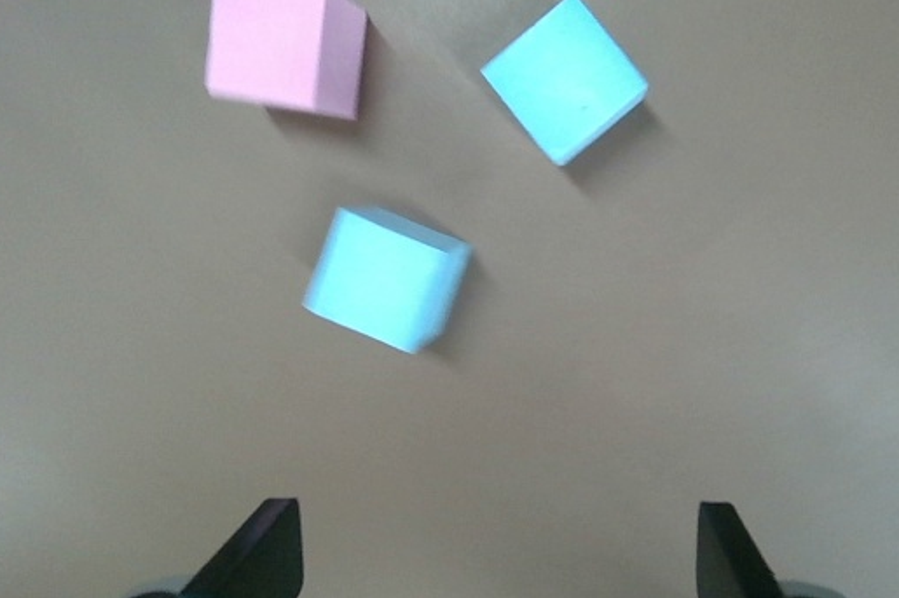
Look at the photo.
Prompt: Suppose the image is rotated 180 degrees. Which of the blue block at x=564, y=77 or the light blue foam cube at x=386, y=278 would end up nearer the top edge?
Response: The light blue foam cube

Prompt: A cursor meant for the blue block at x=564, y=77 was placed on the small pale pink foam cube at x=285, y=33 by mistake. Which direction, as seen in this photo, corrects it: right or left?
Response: Right

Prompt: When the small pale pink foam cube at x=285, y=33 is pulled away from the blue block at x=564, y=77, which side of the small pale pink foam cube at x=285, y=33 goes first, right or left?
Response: Left

